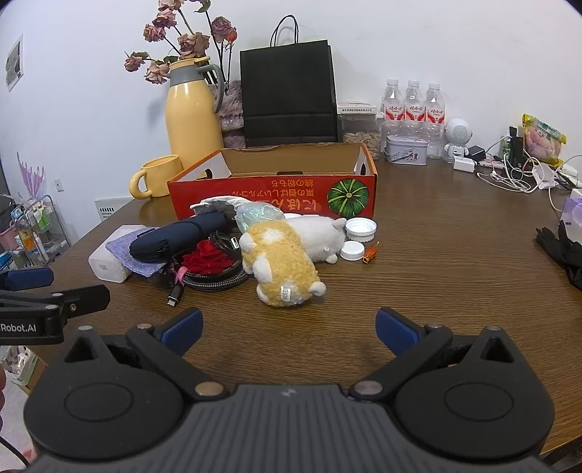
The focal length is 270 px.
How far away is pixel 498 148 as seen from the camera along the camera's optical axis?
638 millimetres

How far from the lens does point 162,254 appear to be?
0.893ft

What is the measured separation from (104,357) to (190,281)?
229 mm

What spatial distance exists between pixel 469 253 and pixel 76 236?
198.2cm

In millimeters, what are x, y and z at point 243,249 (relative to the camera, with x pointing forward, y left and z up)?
(276, 47, -6)

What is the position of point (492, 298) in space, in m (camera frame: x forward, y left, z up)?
(0.231, -0.219, -0.059)

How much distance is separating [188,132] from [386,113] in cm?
52.3

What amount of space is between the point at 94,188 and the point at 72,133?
336 mm

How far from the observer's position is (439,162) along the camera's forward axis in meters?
0.654

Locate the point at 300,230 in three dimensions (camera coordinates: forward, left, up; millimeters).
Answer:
(284, -10, 13)

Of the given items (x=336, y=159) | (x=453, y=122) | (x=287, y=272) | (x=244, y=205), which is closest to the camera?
(x=287, y=272)

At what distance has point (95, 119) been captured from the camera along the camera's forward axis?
919mm

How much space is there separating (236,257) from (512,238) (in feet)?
1.336

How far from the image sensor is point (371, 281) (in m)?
0.281

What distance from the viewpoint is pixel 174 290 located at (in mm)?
278

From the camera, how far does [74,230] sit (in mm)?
1370

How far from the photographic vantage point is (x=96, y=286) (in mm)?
154

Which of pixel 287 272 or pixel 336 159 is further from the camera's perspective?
pixel 336 159

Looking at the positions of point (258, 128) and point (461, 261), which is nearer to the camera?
point (461, 261)

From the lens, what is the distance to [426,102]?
62.5 centimetres

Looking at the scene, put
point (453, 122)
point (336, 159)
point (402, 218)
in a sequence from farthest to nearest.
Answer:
point (453, 122), point (336, 159), point (402, 218)

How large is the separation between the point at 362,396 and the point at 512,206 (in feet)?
1.860

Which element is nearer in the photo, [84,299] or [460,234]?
[84,299]
